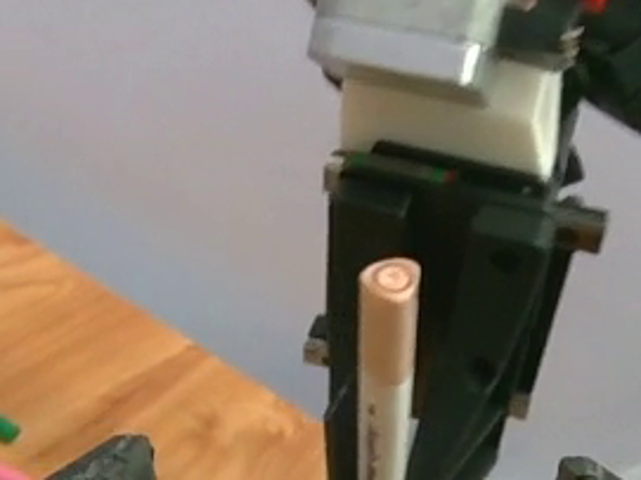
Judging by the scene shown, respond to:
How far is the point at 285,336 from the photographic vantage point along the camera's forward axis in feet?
2.600

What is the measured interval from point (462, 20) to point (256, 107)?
0.568 meters

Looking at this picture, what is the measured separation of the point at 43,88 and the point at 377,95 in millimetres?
620

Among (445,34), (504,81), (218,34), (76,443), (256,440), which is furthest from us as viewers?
(218,34)

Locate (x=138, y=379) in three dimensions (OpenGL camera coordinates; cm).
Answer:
(-12.9, -10.0, -65.4)

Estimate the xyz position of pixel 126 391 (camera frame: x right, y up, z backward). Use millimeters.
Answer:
(-133, -104, -631)

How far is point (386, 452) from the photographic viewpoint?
0.232 metres

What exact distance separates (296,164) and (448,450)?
53.2 cm

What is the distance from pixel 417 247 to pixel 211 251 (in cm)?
54.9

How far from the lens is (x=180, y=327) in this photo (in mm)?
811

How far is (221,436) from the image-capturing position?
640mm

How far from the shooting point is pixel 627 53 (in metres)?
0.299

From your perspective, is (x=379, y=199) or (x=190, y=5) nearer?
(x=379, y=199)

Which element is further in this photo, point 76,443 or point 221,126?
point 221,126

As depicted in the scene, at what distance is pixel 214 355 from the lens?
80.8 cm

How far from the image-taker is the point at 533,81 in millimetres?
231

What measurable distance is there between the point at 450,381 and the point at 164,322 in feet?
1.741

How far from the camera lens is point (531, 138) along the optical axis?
0.242m

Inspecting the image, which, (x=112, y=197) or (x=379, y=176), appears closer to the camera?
(x=379, y=176)

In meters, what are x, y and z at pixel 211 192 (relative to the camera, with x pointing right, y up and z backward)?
(-0.090, 0.038, -0.787)

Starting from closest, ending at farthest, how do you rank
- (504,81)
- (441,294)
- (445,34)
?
1. (445,34)
2. (504,81)
3. (441,294)

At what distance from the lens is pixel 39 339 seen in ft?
2.092

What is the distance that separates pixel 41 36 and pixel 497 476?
0.538m
